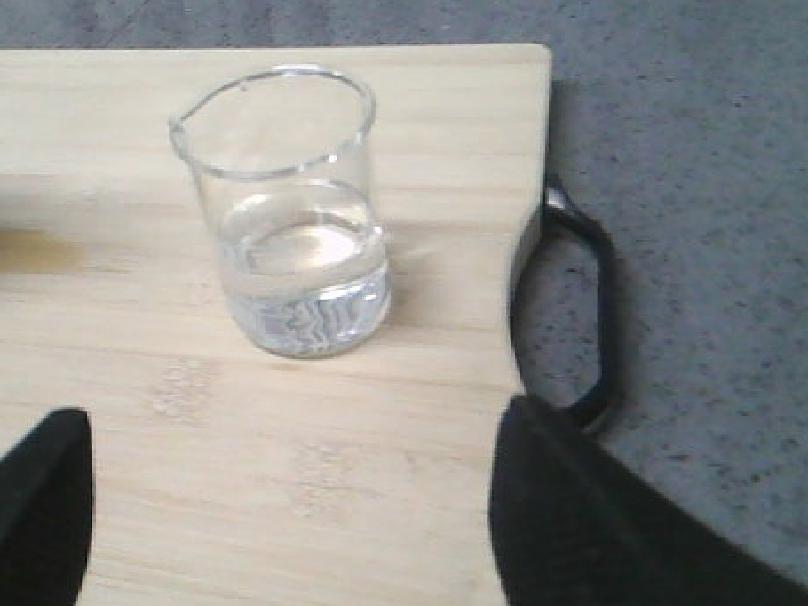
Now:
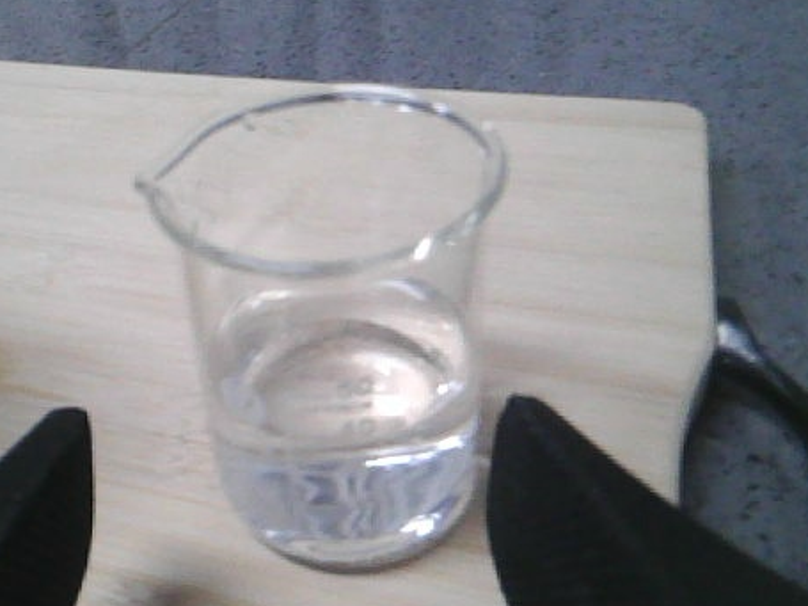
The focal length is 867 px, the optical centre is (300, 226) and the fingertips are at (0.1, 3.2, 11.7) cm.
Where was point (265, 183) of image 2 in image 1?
[242, 127]
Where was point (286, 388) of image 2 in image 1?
[267, 251]
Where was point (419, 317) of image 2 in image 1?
[340, 202]
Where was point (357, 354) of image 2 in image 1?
[305, 229]
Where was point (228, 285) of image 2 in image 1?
[225, 192]
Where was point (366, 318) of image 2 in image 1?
[308, 206]
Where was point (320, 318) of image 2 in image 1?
[283, 207]
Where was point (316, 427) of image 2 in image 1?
[286, 275]
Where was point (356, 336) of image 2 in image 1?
[303, 217]
